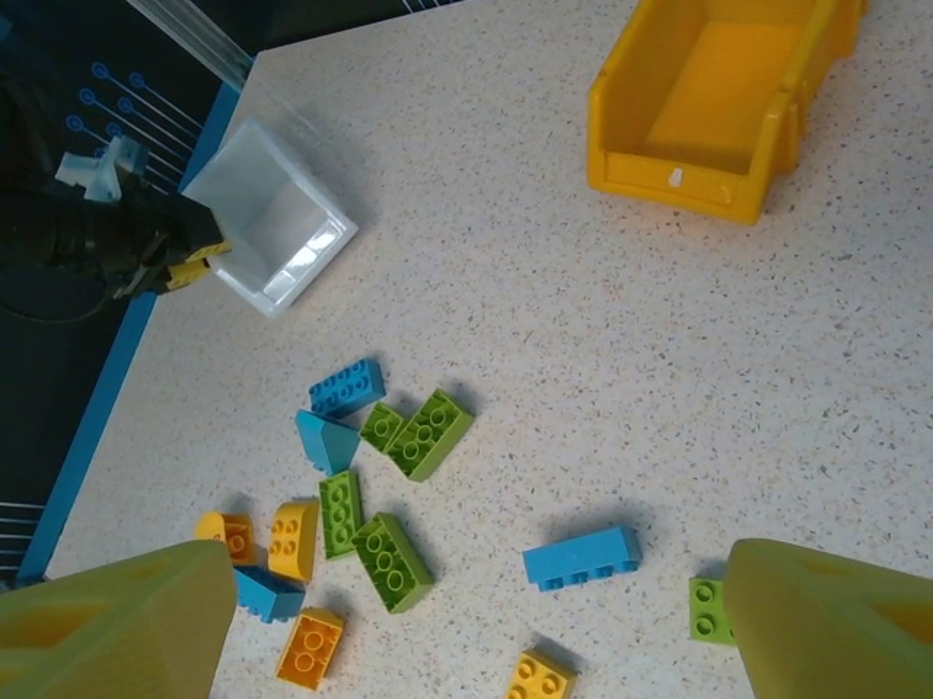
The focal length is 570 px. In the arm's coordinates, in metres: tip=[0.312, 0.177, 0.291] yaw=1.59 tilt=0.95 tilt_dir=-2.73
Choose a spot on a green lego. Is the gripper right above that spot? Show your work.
Green lego: at (397, 571)
Spot straight below the gripper: (704, 583)
Error right in the picture ≈ -0.199 m
Error up in the picture ≈ 0.010 m
Picture right, in the arm's axes = (cos(yaw), sin(yaw)) = (cos(1.59), sin(1.59)) = (-0.019, 1.000)
Picture up, in the arm's axes = (-sin(yaw), cos(yaw)) = (-1.000, -0.019)
Move = error right × picture right + error up × picture up = -0.199 × (-0.019, 1.000) + 0.010 × (-1.000, -0.019) = (-0.006, -0.199) m
New position = tip + move = (0.312, 0.177) + (-0.006, -0.199) = (0.306, -0.022) m
Distance to move = √((-0.006)² + (-0.199)²) = 0.199 m
Lined up (within 0.02 m)? 0.199 ≥ 0.02, so no
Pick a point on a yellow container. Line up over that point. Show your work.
Yellow container: at (707, 83)
Spot straight below the gripper: (704, 583)
Error right in the picture ≈ 0.055 m
Error up in the picture ≈ 0.344 m
Picture right, in the arm's axes = (cos(yaw), sin(yaw)) = (cos(1.59), sin(1.59)) = (-0.019, 1.000)
Picture up, in the arm's axes = (-sin(yaw), cos(yaw)) = (-1.000, -0.019)
Move = error right × picture right + error up × picture up = 0.055 × (-0.019, 1.000) + 0.344 × (-1.000, -0.019) = (-0.345, 0.048) m
New position = tip + move = (0.312, 0.177) + (-0.345, 0.048) = (-0.033, 0.225) m
Distance to move = √((-0.345)² + 0.048²) = 0.348 m
Lined up already (within 0.02 m)? 0.348 ≥ 0.02, so no
